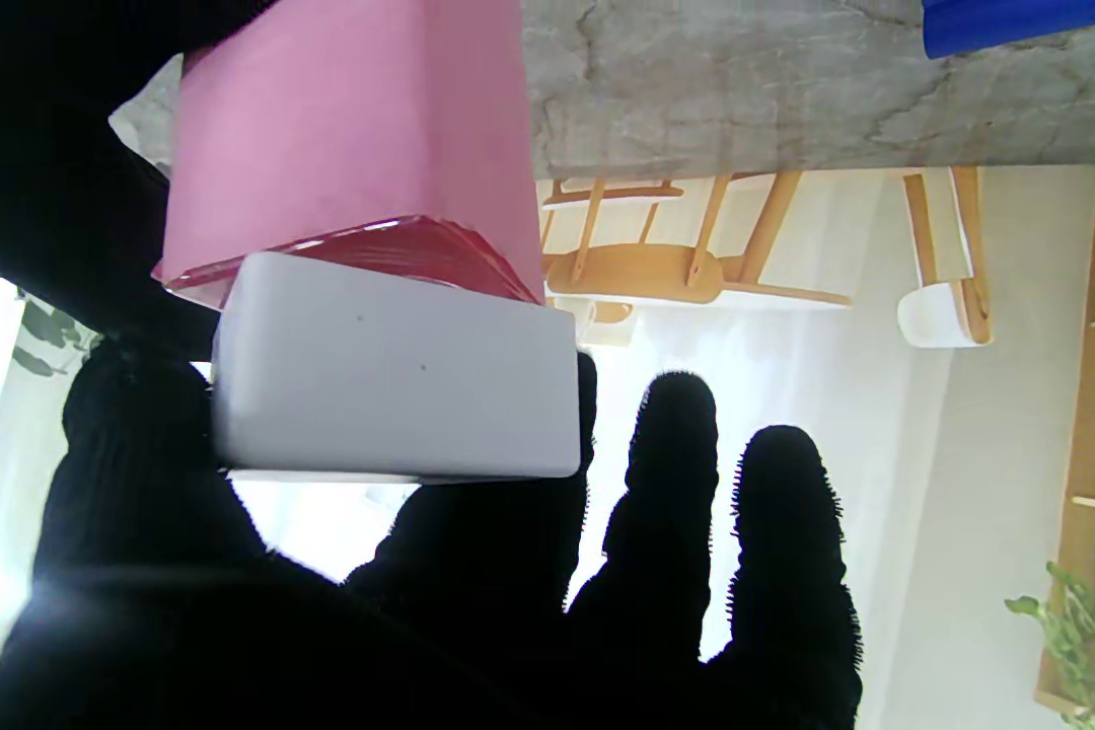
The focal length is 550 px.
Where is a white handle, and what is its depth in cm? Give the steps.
Location: (393, 369)
Edges: (391, 474), (406, 278)
Span in pixels = sqrt((406 - 391)^2 + (474 - 278)^2) = 197 px
Real span: about 2.9 cm
Depth = focal length * real span / span in pixels = 550 * 2.9 / 197 = 8.1 cm
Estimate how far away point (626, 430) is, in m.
0.471
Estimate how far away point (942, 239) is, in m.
0.395
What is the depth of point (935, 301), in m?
0.385
